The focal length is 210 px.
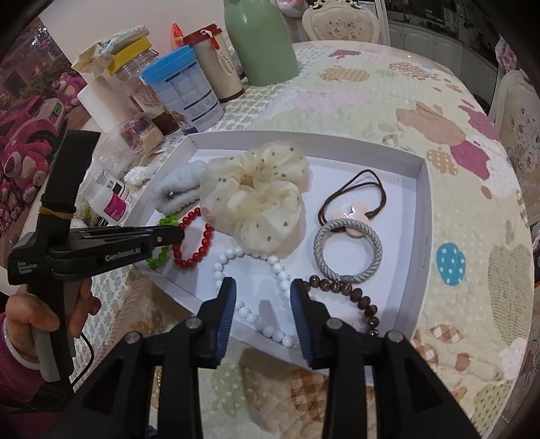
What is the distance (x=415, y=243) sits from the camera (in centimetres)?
14.6

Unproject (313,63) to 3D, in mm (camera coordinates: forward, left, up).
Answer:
(398, -138, 440)

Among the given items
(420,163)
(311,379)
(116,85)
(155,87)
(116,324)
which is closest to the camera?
(311,379)

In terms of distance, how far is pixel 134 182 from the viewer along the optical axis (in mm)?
312

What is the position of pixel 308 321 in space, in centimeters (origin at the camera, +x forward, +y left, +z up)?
(8.2, -2.1, -4.0)

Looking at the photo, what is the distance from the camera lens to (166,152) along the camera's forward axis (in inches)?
14.56

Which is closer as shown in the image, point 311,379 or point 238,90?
point 311,379

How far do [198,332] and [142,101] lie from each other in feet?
1.56

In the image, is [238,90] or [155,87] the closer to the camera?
[155,87]

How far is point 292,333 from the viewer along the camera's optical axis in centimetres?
15.3

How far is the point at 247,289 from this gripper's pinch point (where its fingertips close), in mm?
58

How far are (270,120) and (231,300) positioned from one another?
0.29 metres

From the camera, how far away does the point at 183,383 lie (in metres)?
0.05

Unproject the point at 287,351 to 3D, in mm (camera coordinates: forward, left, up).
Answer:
(133, -20, -89)

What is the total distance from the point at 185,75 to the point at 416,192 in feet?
1.25

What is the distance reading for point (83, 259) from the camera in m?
0.09

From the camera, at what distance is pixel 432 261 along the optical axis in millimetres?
138

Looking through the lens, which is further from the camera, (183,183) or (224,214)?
(183,183)

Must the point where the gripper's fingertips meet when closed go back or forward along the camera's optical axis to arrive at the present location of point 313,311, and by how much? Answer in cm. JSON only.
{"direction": "back", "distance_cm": 4.1}

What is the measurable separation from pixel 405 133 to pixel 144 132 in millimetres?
474

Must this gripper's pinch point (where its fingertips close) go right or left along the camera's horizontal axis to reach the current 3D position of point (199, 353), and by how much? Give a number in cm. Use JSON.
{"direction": "left", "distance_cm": 2.4}

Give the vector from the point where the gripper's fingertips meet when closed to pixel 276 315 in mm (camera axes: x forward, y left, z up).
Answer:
(35, -12, -35)

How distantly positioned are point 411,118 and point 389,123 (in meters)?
0.05

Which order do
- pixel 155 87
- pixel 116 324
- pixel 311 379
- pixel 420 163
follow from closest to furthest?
pixel 311 379
pixel 420 163
pixel 116 324
pixel 155 87

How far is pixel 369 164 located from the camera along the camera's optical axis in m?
0.20

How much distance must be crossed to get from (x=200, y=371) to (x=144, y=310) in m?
0.10

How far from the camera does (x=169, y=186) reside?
0.753 ft
